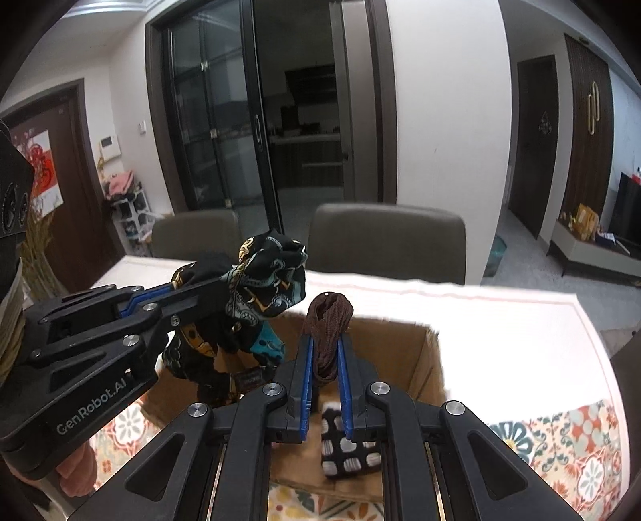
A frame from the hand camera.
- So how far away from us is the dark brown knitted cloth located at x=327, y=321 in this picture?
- 11.9 cm
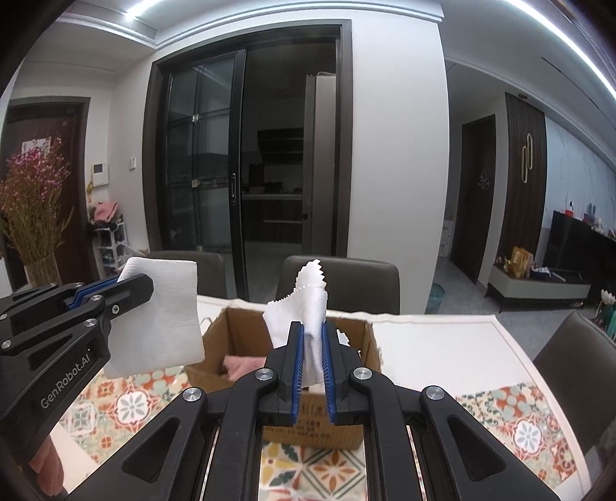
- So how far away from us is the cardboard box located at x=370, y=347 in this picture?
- 30.9 cm
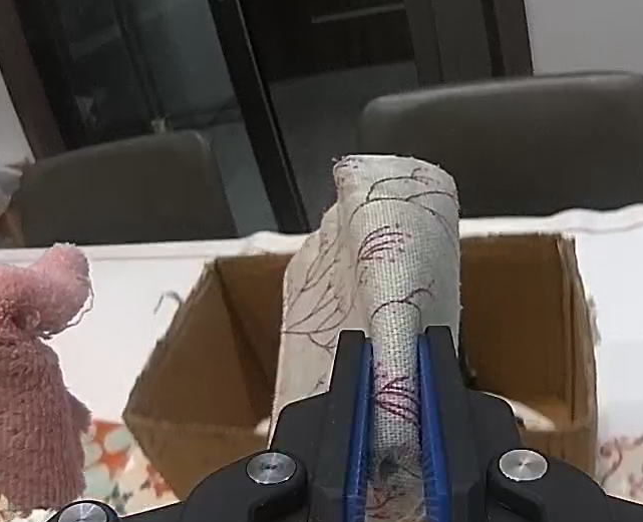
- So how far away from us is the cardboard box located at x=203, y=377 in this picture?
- 38.7 cm
